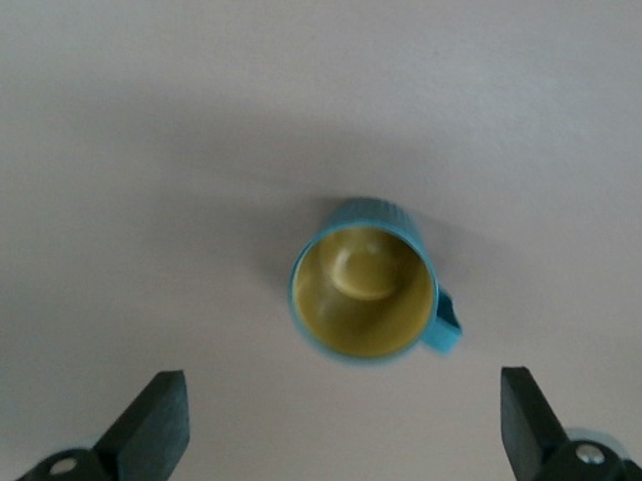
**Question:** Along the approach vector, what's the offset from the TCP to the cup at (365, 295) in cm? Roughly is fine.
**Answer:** about 20 cm

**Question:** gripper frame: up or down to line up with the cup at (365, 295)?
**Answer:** down

